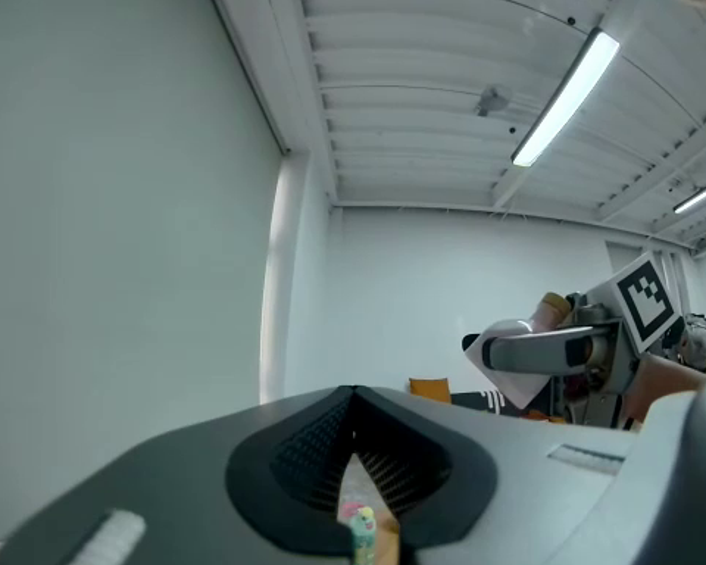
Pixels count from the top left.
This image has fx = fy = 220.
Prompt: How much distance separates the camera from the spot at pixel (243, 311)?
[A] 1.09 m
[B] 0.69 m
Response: [A] 1.09 m

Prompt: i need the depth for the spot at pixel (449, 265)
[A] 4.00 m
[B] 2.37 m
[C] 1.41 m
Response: [B] 2.37 m

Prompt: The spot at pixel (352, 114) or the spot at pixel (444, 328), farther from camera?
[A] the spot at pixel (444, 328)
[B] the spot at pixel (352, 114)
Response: [A] the spot at pixel (444, 328)

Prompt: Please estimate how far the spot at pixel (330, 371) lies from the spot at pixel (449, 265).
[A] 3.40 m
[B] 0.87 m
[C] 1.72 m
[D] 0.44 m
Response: [C] 1.72 m

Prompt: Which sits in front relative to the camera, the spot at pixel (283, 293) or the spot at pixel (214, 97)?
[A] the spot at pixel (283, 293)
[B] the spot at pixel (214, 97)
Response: [B] the spot at pixel (214, 97)

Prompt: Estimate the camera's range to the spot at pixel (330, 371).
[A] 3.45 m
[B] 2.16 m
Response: [B] 2.16 m

